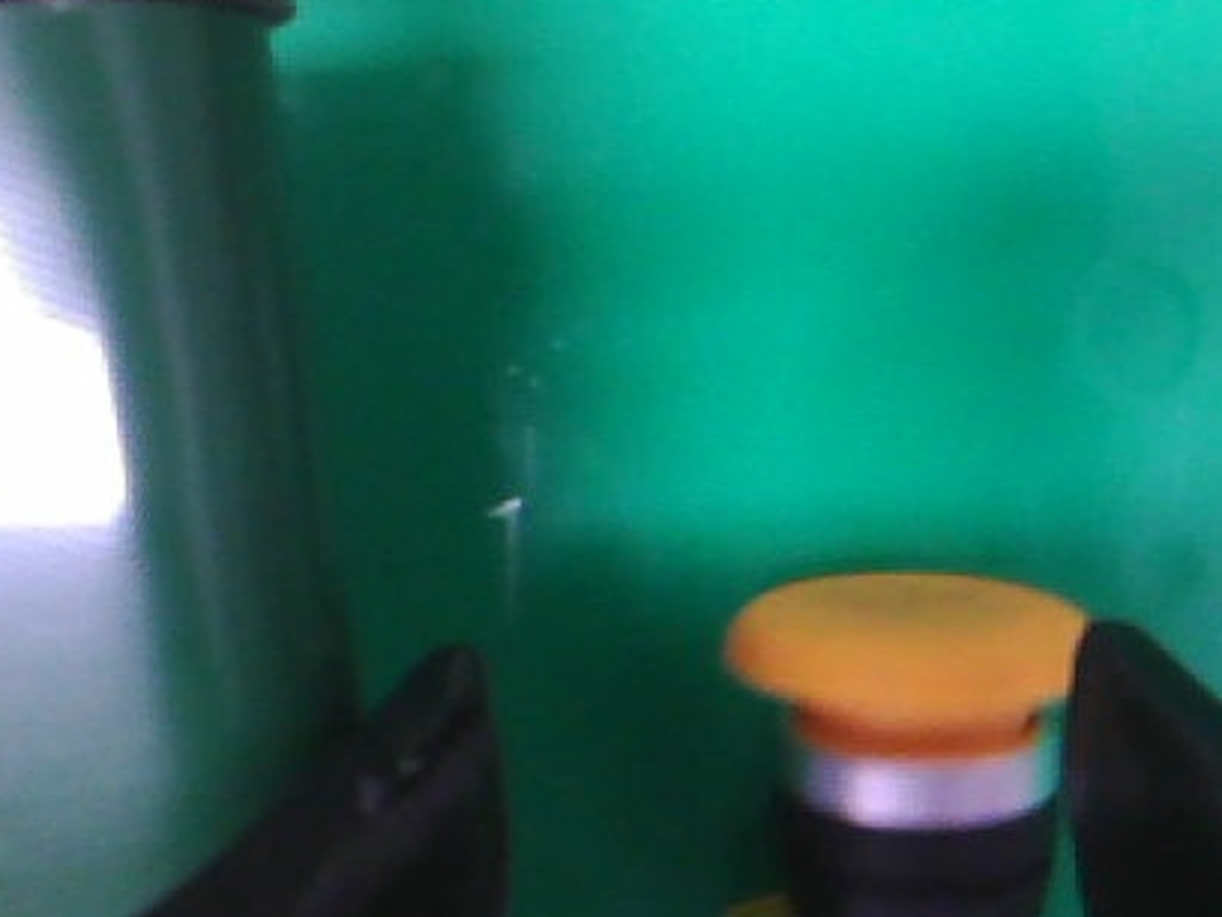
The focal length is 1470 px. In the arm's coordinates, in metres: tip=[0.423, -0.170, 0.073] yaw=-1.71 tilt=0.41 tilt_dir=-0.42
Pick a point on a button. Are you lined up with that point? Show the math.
Button: pixel (900, 702)
Spot straight below the gripper: (782, 717)
Gap right in the image ≈ 0.010 m
Gap up in the image ≈ 0.002 m
Image right, in the arm's axes = (cos(yaw), sin(yaw)) = (cos(-1.71), sin(-1.71)) = (-0.139, -0.990)
Image up, in the arm's axes = (-sin(yaw), cos(yaw)) = (0.990, -0.139)
Move = gap right * image right + gap up * image up = 0.010 * (-0.139, -0.990) + 0.002 * (0.990, -0.139) = (0.001, -0.010) m
Goal = tip + move = (0.423, -0.170) + (0.001, -0.010) = (0.424, -0.180) m
Length of the move = sqrt(0.001^2 + (-0.010)^2) = 0.010 m
Lined up (within 0.02 m)? 0.010 < 0.02, so yes
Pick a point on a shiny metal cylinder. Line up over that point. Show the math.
Shiny metal cylinder: pixel (25, 421)
Spot straight below the gripper: (782, 717)
Gap right in the image ≈ -0.056 m
Gap up in the image ≈ 0.029 m
Image right, in the arm's axes = (cos(yaw), sin(yaw)) = (cos(-1.71), sin(-1.71)) = (-0.139, -0.990)
Image up, in the arm's axes = (-sin(yaw), cos(yaw)) = (0.990, -0.139)
Move = gap right * image right + gap up * image up = -0.056 * (-0.139, -0.990) + 0.029 * (0.990, -0.139) = (0.036, 0.051) m
Goal = tip + move = (0.423, -0.170) + (0.036, 0.051) = (0.459, -0.119) m
Length of the move = sqrt(0.036^2 + 0.051^2) = 0.062 m
Lined up before the move (within 0.02 m)? 0.062 >= 0.02, so no
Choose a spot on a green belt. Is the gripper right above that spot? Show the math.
Green belt: pixel (1019, 121)
Spot straight below the gripper: (782, 717)
Gap right in the image ≈ 0.030 m
Gap up in the image ≈ 0.059 m
Image right, in the arm's axes = (cos(yaw), sin(yaw)) = (cos(-1.71), sin(-1.71)) = (-0.139, -0.990)
Image up, in the arm's axes = (-sin(yaw), cos(yaw)) = (0.990, -0.139)
Move = gap right * image right + gap up * image up = 0.030 * (-0.139, -0.990) + 0.059 * (0.990, -0.139) = (0.054, -0.038) m
Goal = tip + move = (0.423, -0.170) + (0.054, -0.038) = (0.477, -0.208) m
Length of the move = sqrt(0.054^2 + (-0.038)^2) = 0.066 m
Lined up (within 0.02 m)? 0.066 >= 0.02, so no
